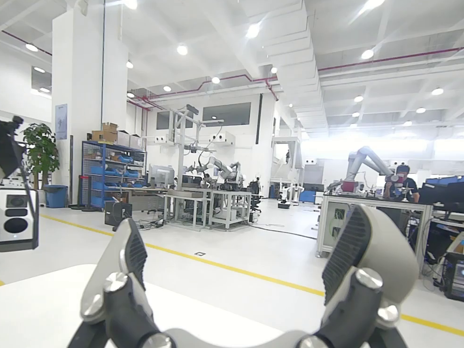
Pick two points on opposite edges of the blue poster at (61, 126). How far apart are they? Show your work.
Real size ≈ 71.3 cm
Edges: (61, 104), (61, 139)
Size in the image = 139 - 104 = 35 px
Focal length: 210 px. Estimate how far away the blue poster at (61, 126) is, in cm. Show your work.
Depth = focal length · real size / size in the image = 210 · 71.3 / 35 = 427.8 cm
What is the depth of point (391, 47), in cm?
446.6
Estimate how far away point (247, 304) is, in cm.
173.7
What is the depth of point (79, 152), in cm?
444.8
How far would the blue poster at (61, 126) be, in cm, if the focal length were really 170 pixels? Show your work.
Depth = focal length · real size / size in the image = 170 · 71.3 / 35 = 346.3 cm
